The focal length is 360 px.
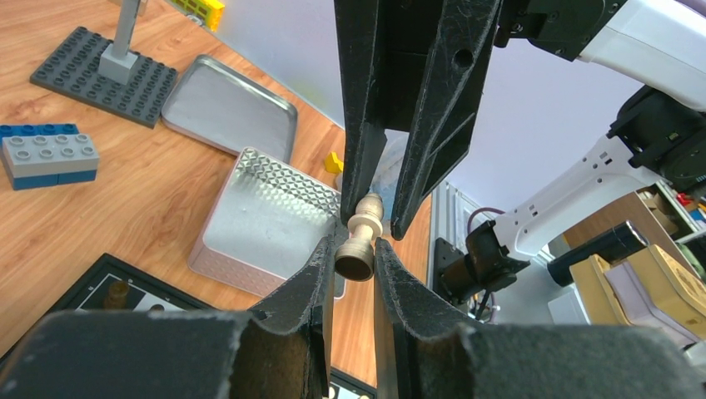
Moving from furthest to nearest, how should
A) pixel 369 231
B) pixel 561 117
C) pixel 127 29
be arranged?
pixel 561 117 → pixel 127 29 → pixel 369 231

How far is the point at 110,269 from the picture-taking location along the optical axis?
12.53 inches

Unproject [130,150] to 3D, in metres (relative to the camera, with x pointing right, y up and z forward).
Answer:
(-0.272, 0.062, 0.423)

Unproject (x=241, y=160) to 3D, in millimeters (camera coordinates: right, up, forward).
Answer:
(-158, 56, 480)

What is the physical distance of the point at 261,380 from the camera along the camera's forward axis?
0.121ft

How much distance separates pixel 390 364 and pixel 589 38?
276 mm

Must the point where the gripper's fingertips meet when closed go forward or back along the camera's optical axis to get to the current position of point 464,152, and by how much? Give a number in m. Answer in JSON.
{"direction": "forward", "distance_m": 0.051}

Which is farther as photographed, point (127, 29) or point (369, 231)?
point (127, 29)

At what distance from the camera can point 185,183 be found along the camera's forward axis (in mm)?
442

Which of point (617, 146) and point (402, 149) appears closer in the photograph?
point (617, 146)

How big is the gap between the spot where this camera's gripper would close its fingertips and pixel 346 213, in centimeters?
2.0

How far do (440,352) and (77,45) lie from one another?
600 millimetres

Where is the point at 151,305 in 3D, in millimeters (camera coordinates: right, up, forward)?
(-188, -92, 321)

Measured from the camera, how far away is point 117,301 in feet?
0.982

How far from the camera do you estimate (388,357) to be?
70mm

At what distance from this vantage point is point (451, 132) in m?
0.179

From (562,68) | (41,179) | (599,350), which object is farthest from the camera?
(562,68)

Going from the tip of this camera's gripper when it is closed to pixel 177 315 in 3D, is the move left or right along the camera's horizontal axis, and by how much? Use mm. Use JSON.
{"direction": "left", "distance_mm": 16}

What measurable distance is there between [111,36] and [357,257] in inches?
22.81

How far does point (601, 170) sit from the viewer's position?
0.415m

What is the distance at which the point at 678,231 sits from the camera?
328.8cm

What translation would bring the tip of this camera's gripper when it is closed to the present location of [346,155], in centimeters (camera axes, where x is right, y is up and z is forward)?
(-0.4, 3.9, 1.5)

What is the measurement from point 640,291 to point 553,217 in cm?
37.4

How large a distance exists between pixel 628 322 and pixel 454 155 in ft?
2.278

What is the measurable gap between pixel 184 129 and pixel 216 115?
0.234 ft

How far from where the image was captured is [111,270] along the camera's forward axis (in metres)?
0.320

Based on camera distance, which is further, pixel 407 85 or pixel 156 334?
pixel 407 85
